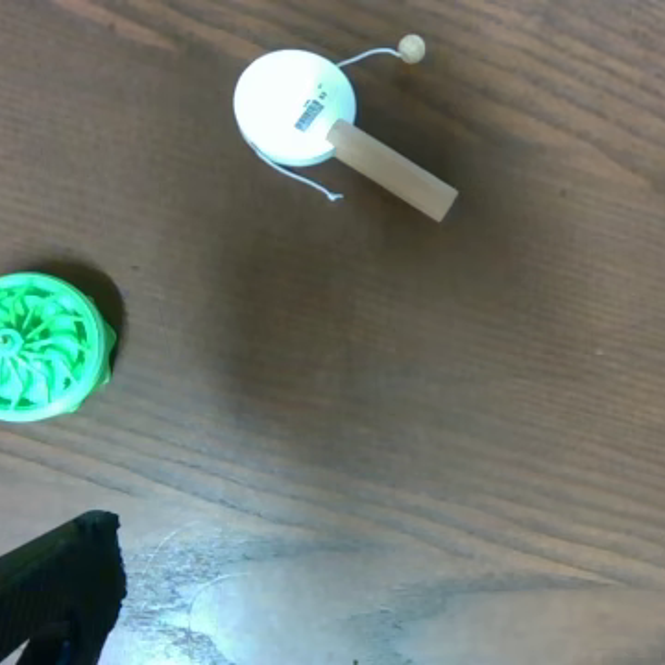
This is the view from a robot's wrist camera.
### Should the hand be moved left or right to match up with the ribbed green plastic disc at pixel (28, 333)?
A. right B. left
B

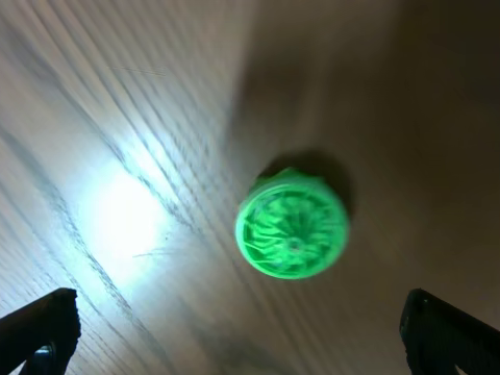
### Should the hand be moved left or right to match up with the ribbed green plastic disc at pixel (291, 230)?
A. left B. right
B

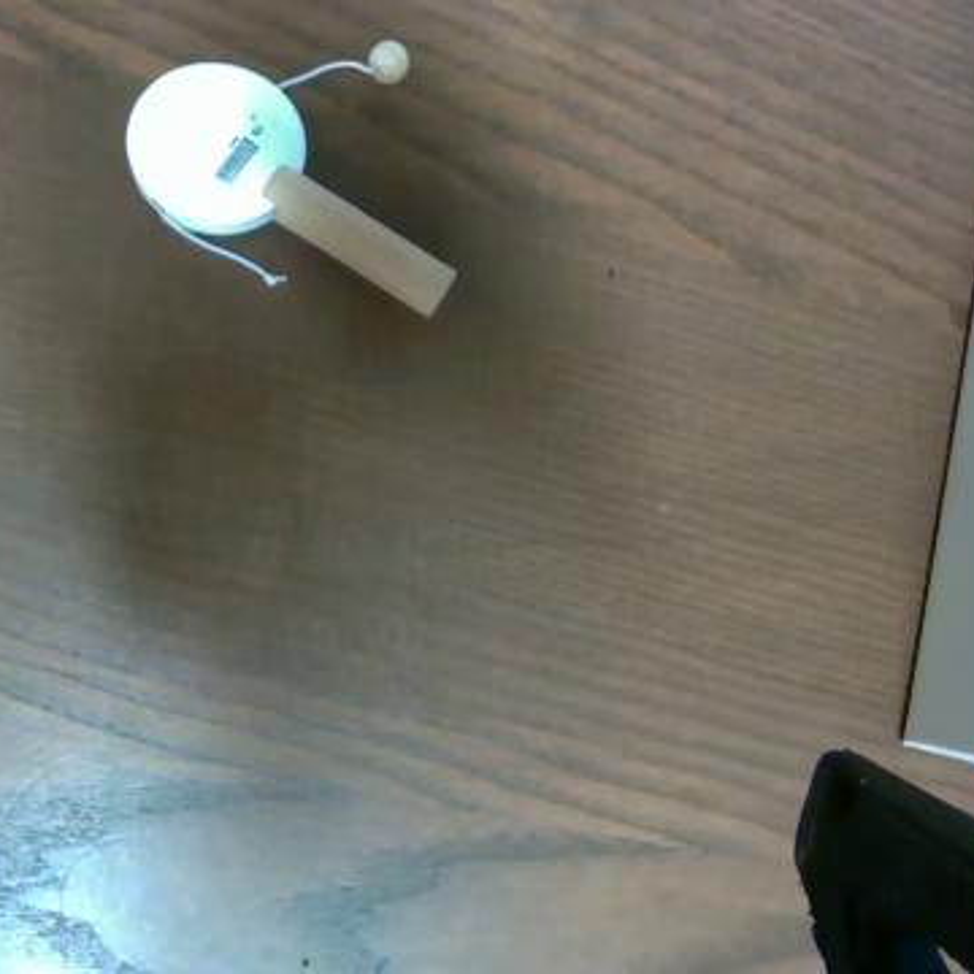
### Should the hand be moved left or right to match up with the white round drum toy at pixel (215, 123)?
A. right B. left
B

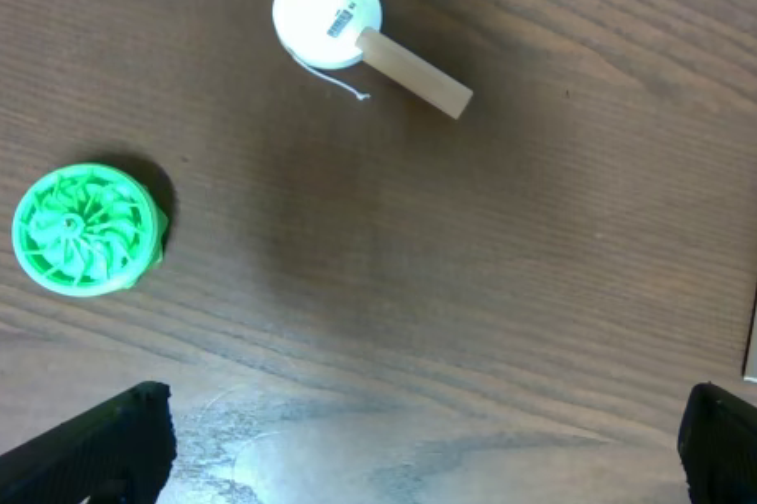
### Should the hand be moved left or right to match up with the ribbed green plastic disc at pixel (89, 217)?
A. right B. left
B

